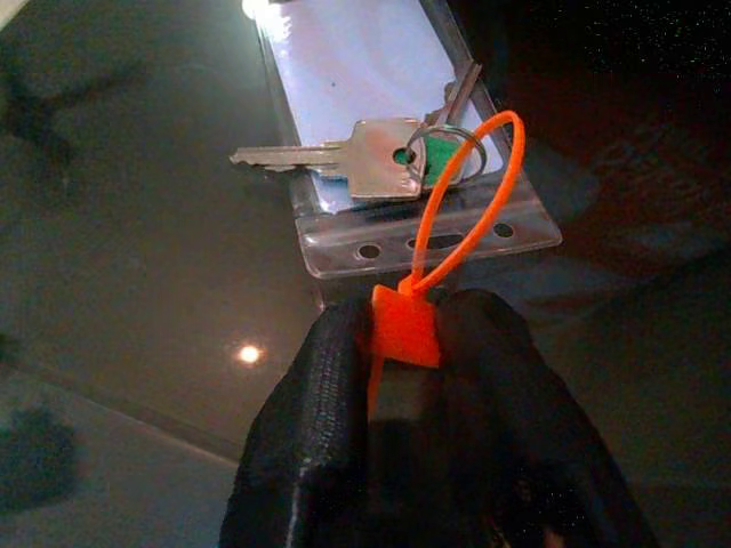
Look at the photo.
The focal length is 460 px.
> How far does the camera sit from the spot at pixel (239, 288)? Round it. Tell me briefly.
It's about 5 inches away.
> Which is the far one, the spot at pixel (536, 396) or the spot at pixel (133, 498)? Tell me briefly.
That would be the spot at pixel (133, 498).
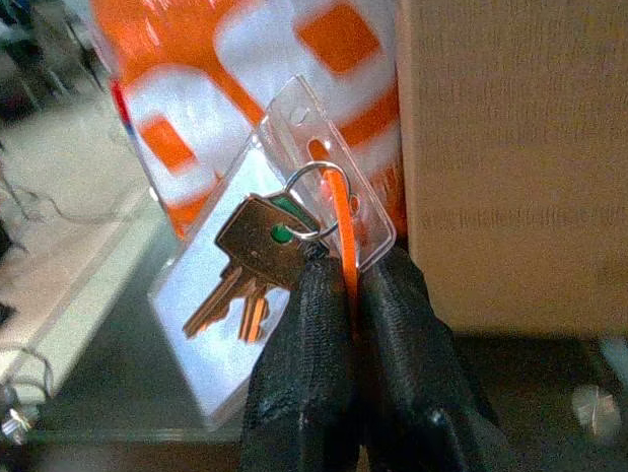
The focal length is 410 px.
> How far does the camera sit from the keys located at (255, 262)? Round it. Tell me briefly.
It's about 4 inches away.
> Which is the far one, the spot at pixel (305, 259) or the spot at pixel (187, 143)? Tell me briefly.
That would be the spot at pixel (187, 143).
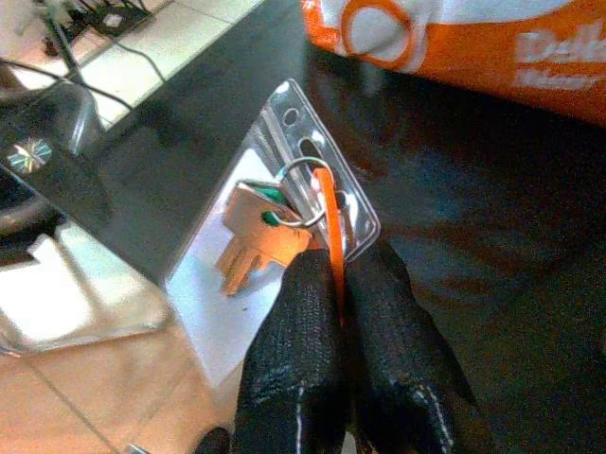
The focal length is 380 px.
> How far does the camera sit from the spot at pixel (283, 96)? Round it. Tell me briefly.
It's about 5 inches away.
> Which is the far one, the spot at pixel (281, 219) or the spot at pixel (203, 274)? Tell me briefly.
That would be the spot at pixel (203, 274).
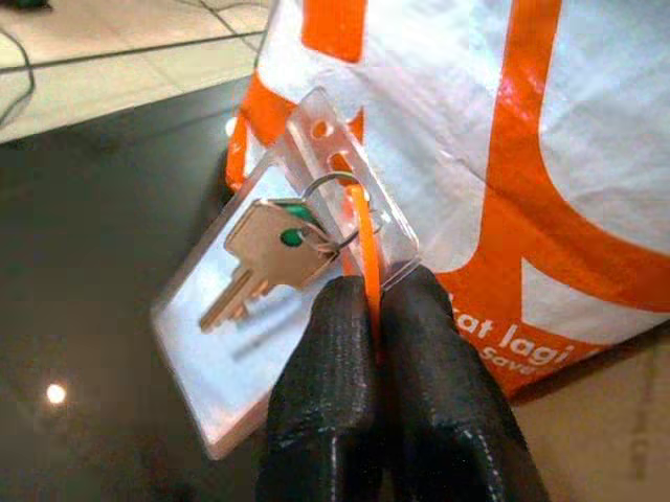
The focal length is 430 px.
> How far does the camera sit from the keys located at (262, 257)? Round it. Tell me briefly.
It's about 5 inches away.
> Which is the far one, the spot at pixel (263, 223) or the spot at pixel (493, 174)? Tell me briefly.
That would be the spot at pixel (493, 174).
